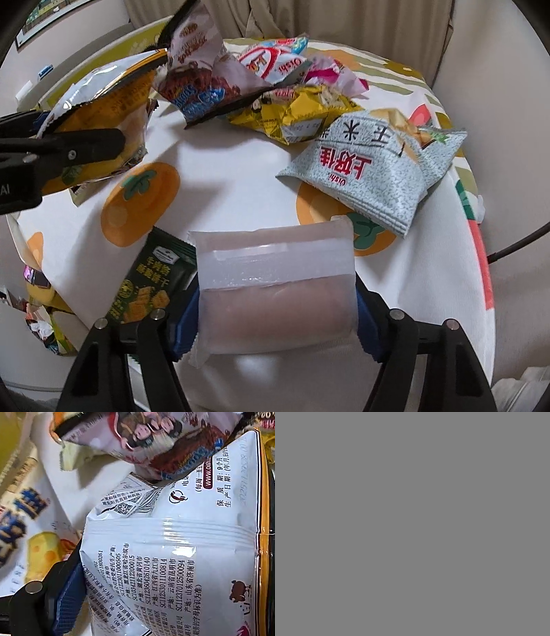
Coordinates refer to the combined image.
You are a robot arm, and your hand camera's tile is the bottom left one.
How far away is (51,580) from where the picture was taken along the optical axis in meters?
0.086

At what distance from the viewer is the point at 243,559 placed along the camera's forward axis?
0.220ft

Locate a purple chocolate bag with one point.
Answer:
(155, 420)

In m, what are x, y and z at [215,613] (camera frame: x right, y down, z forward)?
(0.023, 0.028, 0.069)

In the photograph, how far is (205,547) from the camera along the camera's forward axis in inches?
2.79

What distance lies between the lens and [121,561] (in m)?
0.085

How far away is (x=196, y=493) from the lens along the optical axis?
0.268 feet

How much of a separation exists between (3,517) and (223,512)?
0.148 meters

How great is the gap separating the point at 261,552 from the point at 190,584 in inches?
0.93

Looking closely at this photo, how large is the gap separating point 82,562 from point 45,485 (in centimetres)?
10.3

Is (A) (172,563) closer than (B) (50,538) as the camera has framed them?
Yes

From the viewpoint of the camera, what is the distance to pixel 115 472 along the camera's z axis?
242 mm

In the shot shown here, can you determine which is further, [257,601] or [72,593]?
[72,593]

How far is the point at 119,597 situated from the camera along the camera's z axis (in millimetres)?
92

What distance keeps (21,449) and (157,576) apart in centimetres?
27.2

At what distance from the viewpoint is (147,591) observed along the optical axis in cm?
8.0

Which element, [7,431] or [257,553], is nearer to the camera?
[257,553]

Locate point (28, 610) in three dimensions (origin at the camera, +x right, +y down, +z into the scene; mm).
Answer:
(-35, 29, 70)
